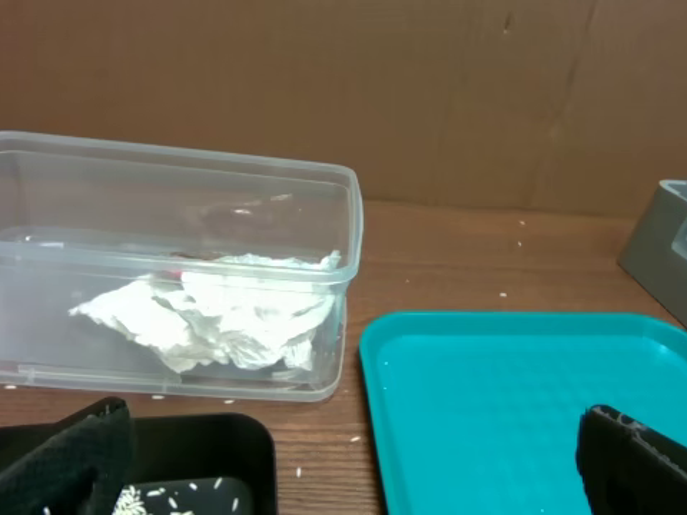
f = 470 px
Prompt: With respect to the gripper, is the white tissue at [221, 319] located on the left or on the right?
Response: left

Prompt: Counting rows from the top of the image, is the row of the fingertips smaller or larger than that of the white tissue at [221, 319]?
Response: larger

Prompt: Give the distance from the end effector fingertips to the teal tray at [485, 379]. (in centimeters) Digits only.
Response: 27.7

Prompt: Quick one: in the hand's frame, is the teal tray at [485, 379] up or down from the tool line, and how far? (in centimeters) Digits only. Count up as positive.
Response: -16.2

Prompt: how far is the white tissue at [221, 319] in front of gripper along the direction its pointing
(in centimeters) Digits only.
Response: 16.9

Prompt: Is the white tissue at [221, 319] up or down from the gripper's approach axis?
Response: down

